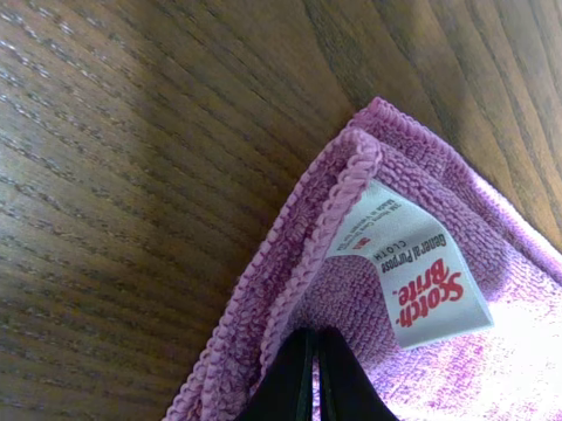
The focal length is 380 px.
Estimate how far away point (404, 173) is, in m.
0.096
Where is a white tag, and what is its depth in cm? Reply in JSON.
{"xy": [417, 275], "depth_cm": 9.6}
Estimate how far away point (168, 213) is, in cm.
7.4
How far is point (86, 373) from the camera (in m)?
0.074
